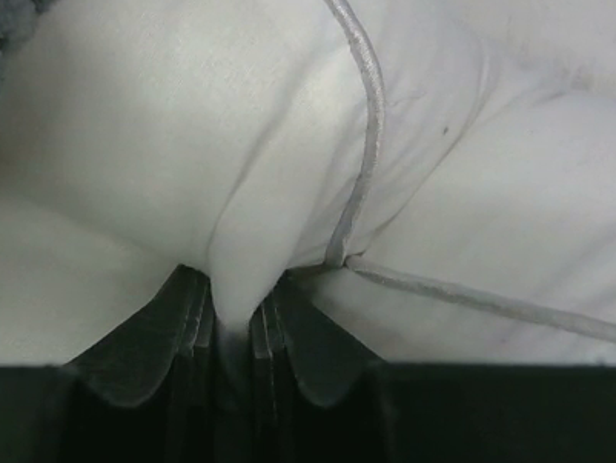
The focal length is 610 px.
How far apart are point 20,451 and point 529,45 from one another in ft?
1.234

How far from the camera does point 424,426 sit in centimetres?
3.4

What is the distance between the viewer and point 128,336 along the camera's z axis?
0.294ft

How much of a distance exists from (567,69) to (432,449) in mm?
372

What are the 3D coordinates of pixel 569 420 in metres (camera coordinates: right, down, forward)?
(0.014, 0.010, 0.035)

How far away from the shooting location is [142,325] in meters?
0.094

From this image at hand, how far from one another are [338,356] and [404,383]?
0.050 meters

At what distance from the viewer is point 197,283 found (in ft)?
0.378

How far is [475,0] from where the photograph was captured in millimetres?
354

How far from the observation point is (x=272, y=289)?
0.113 meters

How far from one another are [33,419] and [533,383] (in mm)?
27

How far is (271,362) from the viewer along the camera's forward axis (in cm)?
8.4

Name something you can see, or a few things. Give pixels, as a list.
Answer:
- smooth white pillow (209, 123)
- pillowcase (108, 108)

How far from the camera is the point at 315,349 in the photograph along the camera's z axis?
87mm

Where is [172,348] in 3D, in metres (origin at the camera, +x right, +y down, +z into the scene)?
(-0.019, 0.016, 0.085)
